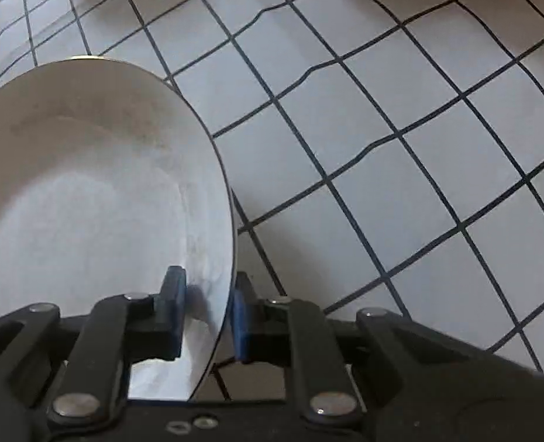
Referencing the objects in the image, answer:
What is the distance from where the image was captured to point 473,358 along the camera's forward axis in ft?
0.24

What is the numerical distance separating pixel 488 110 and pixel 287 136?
96mm

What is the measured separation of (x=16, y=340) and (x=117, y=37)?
0.22 meters

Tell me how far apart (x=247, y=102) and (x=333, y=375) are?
161mm

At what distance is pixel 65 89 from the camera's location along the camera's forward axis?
0.17 meters

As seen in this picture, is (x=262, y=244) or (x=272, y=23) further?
(x=272, y=23)

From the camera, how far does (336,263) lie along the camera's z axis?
177 millimetres

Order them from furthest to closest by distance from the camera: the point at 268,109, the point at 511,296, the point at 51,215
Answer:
the point at 268,109 > the point at 51,215 > the point at 511,296

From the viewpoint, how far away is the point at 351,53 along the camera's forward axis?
201 millimetres

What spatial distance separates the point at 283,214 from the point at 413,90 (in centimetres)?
8.4

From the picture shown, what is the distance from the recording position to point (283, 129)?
0.20 metres

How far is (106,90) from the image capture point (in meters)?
0.17

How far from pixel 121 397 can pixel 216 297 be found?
74 mm

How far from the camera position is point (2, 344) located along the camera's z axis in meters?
0.07

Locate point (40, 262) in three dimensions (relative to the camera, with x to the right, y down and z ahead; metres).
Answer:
(-0.102, 0.020, 0.175)

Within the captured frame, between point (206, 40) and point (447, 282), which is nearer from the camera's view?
point (447, 282)

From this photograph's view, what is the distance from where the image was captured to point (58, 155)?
18.0 centimetres

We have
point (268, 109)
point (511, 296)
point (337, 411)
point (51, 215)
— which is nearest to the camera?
point (337, 411)

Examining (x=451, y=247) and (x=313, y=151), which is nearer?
(x=451, y=247)

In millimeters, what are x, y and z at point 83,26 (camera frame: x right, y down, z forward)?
(-123, -129, 249)

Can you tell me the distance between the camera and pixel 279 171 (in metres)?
0.19

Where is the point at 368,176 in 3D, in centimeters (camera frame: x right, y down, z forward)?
(4.1, -1.8, 18.4)

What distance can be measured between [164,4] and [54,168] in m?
0.13
